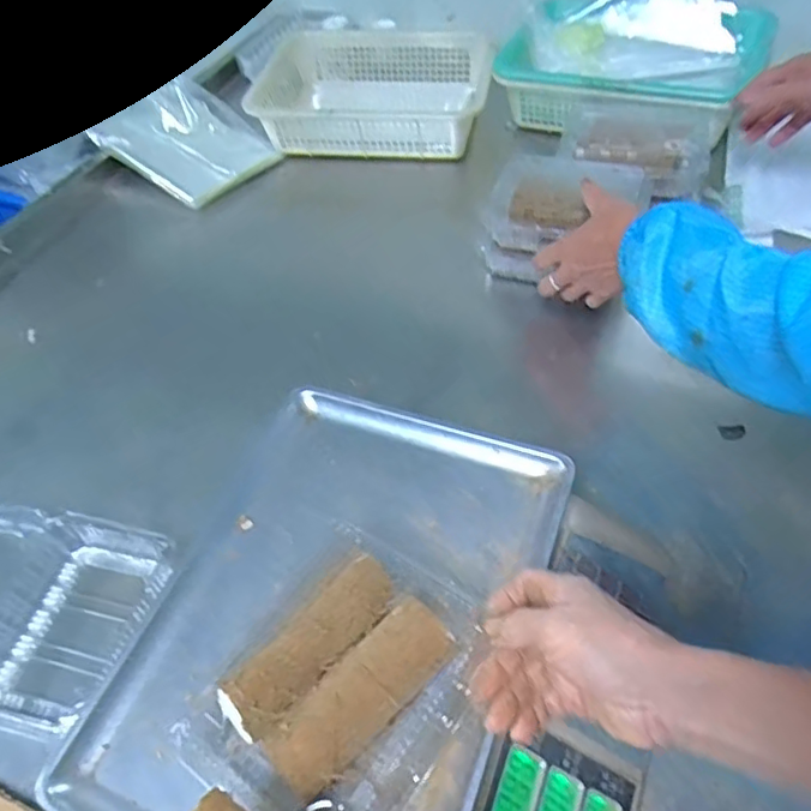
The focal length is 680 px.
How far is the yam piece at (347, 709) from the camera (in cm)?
40.5
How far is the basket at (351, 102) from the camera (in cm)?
106.6
